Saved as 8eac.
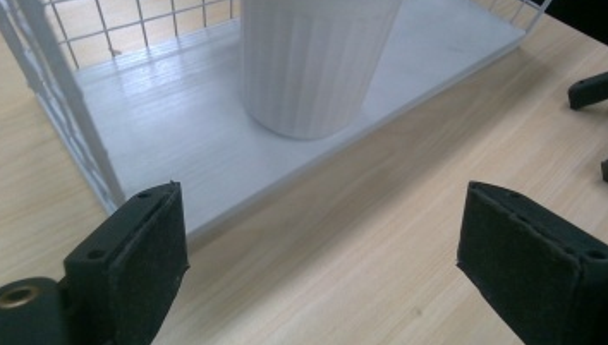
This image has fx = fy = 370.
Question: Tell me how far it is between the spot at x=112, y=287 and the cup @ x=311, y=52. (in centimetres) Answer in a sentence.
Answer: The spot at x=112, y=287 and the cup @ x=311, y=52 are 14.7 centimetres apart.

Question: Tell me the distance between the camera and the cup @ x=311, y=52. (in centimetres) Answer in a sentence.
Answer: The distance between the lens and the cup @ x=311, y=52 is 18.1 centimetres.

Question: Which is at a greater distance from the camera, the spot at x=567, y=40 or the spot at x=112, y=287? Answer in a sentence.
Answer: Of the spot at x=567, y=40 and the spot at x=112, y=287, the one with the larger depth is the spot at x=567, y=40.

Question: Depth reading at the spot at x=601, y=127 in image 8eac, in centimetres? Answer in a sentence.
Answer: The distance between the lens and the spot at x=601, y=127 in image 8eac is 32.4 centimetres.

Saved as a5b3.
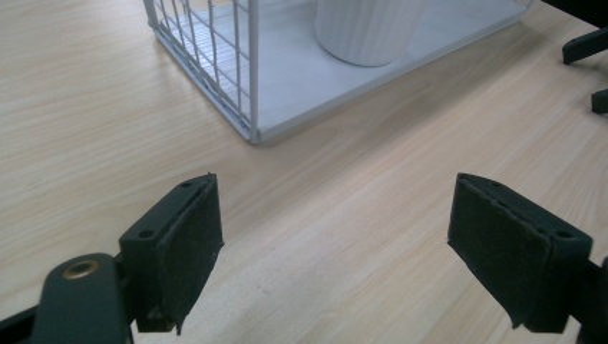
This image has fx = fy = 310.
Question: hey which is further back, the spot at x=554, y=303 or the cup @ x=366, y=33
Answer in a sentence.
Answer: Of the spot at x=554, y=303 and the cup @ x=366, y=33, the more remote from the camera is the cup @ x=366, y=33.

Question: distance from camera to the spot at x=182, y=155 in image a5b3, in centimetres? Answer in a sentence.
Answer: The distance between the camera and the spot at x=182, y=155 in image a5b3 comes out to 19.9 centimetres.

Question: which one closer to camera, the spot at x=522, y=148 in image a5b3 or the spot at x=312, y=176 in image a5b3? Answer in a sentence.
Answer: Looking at the spot at x=522, y=148 in image a5b3 and the spot at x=312, y=176 in image a5b3, the camera sits closer to the spot at x=312, y=176 in image a5b3.

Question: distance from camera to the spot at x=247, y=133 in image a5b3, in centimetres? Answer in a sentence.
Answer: Looking through the camera, the spot at x=247, y=133 in image a5b3 is about 20.9 centimetres away.

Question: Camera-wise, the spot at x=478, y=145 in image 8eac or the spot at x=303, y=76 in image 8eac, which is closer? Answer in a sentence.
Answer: Of the spot at x=478, y=145 in image 8eac and the spot at x=303, y=76 in image 8eac, nearest the camera position is the spot at x=303, y=76 in image 8eac.

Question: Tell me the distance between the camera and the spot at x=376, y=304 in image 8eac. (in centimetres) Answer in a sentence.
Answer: The camera sees the spot at x=376, y=304 in image 8eac at a depth of 19.7 centimetres.

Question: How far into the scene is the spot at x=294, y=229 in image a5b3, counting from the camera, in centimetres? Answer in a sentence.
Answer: The distance from the camera to the spot at x=294, y=229 in image a5b3 is 18.0 centimetres.

